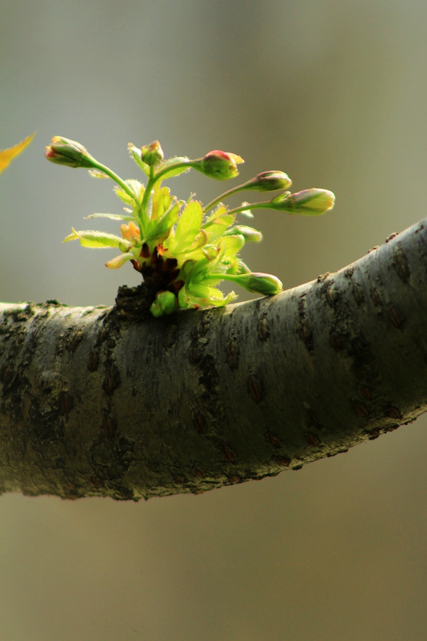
How far into the scene is the green stalk @ (224, 196), counting from the camera, in centimetres?

14.4 centimeters.

Along the viewing direction, how far away is the flower stem @ (251, 206), in centimetres?

14.2 centimeters.

Check whether the distance from the camera to the flower bud @ (305, 202) is below 7 centimeters. Answer yes or no.

No.

